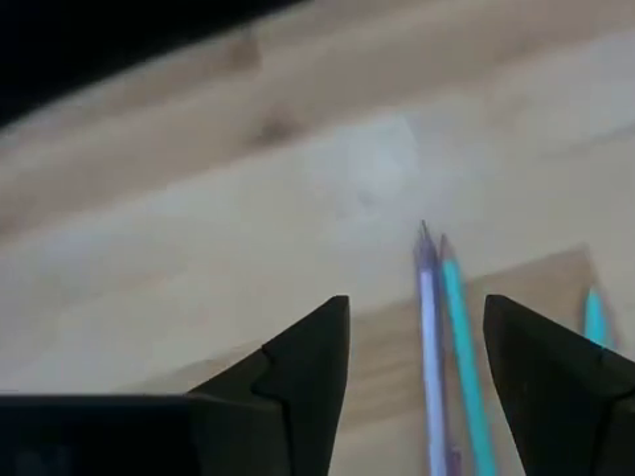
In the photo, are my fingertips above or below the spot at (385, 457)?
In the photo, the fingertips are above the spot at (385, 457).
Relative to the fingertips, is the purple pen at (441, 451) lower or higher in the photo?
In the photo, the purple pen at (441, 451) appears lower than the fingertips.
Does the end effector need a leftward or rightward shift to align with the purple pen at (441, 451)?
My answer: right.
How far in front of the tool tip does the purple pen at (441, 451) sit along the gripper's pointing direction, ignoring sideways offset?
43 mm along the approach axis.
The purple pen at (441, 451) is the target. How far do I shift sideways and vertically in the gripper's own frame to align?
Shift 15 mm right and 90 mm down.
